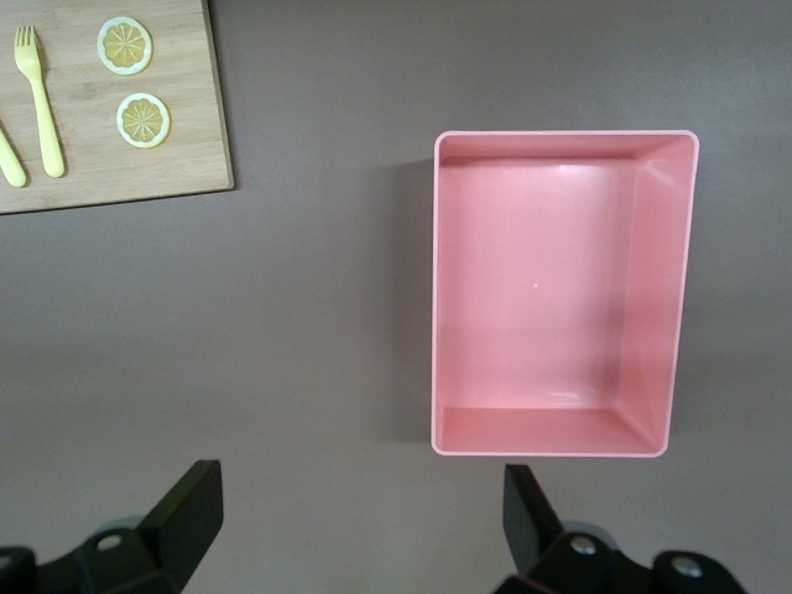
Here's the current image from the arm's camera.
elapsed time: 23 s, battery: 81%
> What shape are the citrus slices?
The citrus slices are round.
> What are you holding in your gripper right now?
Nothing.
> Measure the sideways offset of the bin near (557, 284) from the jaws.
19.8 cm right.
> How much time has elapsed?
23 seconds have elapsed.
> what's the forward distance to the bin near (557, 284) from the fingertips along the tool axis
39.6 cm.
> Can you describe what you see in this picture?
An empty pink rectangular bin sits on a grey surface, with a wooden board holding two lemon slices and yellow utensils at the upper left and black gripper fingers at the bottom.
